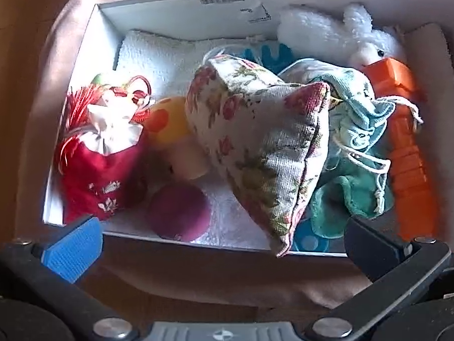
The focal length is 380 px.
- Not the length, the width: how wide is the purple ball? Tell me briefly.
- Around 4.7 centimetres across.
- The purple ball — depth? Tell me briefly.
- The camera is 26.5 centimetres from the purple ball.
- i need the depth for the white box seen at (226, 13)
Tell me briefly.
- Estimated at 31.8 centimetres.
